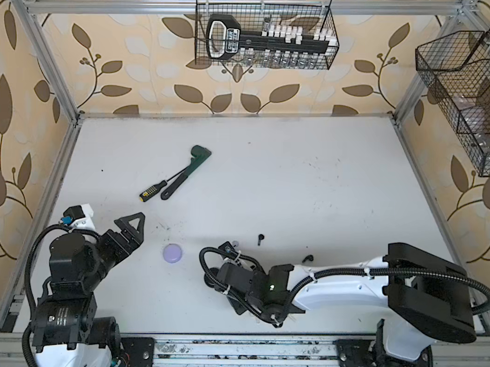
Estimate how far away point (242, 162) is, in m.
1.100
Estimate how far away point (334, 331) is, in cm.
79.0
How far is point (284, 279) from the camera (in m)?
0.605
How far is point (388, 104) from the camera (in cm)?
123.0
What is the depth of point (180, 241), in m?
0.932
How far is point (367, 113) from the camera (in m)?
1.248
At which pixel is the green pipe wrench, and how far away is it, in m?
(200, 154), 1.097 m
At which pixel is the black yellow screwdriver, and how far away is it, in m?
(153, 189), 1.008 m
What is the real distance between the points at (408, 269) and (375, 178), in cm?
59.6
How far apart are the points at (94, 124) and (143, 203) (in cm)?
40.0
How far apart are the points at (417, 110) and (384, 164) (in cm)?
25.7
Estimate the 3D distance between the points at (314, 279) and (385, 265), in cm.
11.5
